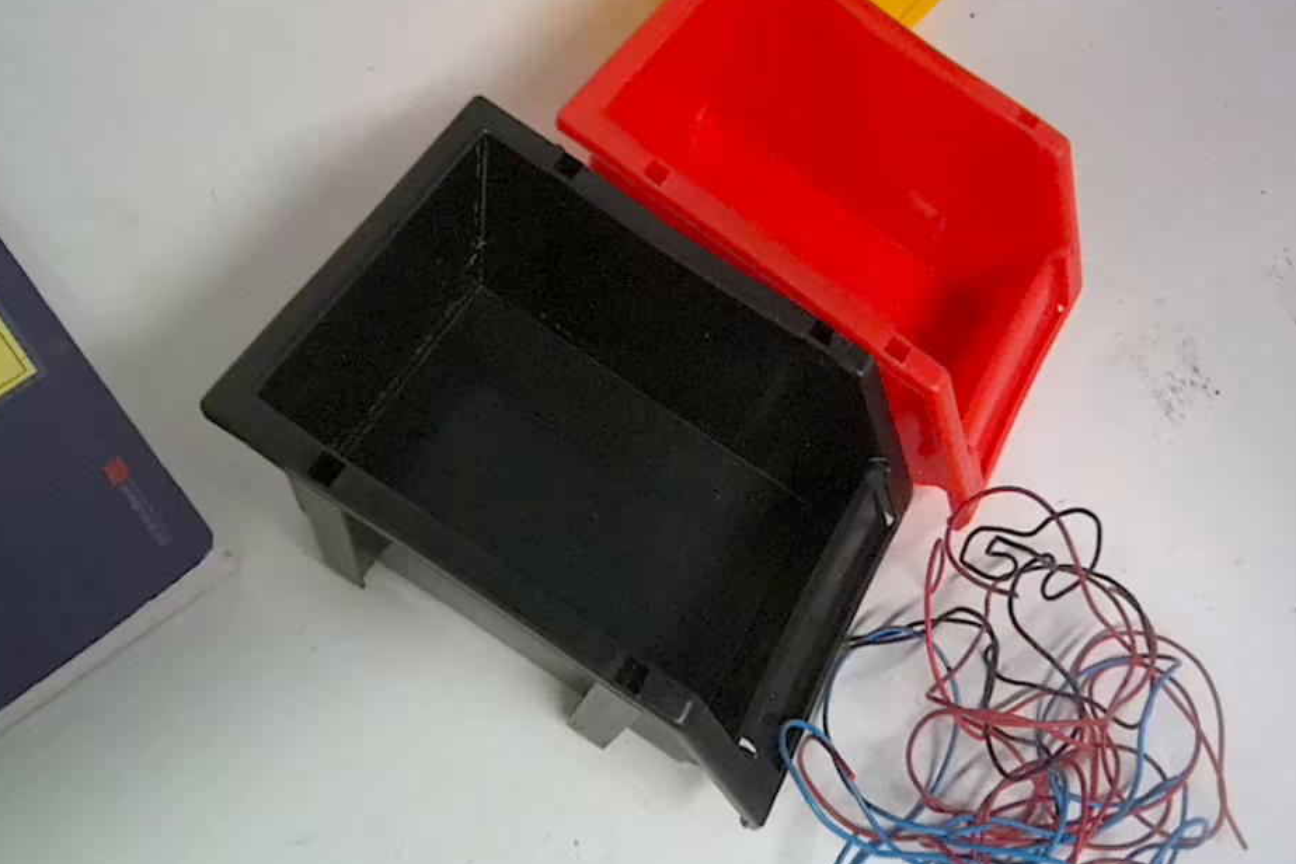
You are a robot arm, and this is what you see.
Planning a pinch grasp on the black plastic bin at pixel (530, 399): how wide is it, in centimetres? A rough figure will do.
12 centimetres.
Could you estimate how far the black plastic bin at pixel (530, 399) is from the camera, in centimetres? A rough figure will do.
33 centimetres.
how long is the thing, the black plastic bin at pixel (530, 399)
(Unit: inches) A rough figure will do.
7 inches.
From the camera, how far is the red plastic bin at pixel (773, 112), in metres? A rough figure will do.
0.38 metres.
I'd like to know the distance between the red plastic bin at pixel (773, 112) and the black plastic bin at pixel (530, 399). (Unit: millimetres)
150 millimetres.
